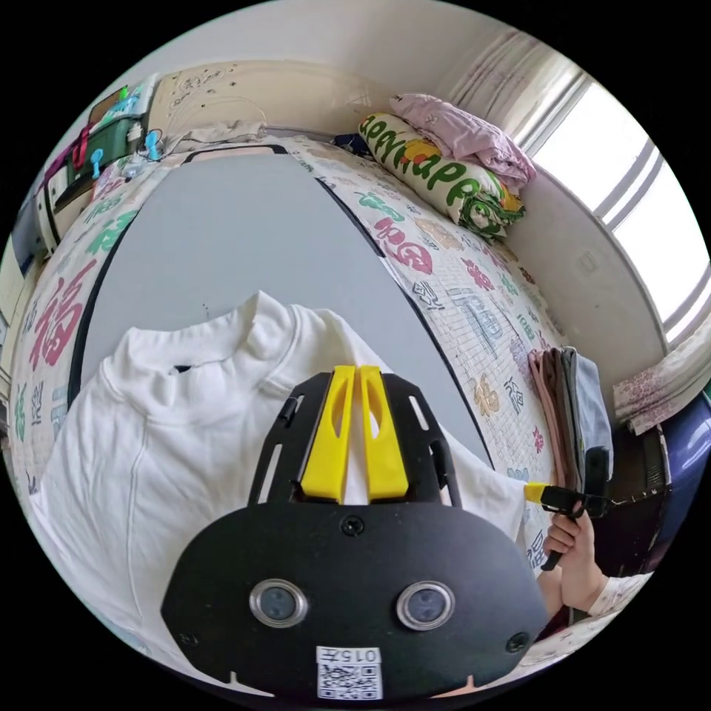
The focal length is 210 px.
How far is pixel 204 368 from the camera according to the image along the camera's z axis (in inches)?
8.01

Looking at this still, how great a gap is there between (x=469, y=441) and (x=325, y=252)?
16.83 inches

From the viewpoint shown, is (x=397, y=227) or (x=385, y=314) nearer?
(x=385, y=314)

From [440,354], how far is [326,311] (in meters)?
0.22

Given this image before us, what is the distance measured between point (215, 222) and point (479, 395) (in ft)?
2.18

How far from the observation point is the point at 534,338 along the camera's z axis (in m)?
0.65

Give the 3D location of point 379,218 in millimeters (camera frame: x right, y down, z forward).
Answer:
(71, -464, 573)

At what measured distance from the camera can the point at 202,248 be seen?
0.941 ft

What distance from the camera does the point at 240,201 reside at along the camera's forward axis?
383mm

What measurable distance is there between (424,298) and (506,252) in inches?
50.58

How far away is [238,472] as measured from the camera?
18.0 cm

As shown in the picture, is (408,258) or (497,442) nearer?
(497,442)

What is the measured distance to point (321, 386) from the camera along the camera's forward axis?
10.5 centimetres

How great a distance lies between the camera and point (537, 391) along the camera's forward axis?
487 millimetres

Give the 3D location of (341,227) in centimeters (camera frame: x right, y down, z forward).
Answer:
(-4.0, -32.6, 43.9)

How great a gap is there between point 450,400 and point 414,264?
366mm

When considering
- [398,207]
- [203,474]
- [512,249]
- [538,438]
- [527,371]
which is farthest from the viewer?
[512,249]

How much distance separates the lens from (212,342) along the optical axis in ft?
0.72

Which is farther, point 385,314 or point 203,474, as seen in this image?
point 385,314

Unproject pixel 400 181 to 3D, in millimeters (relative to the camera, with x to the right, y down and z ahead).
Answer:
(269, -1137, 993)

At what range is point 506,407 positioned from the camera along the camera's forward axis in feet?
1.29

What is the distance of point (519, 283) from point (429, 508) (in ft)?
4.46

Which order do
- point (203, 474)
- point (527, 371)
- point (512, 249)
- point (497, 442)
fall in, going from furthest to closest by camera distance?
point (512, 249), point (527, 371), point (497, 442), point (203, 474)
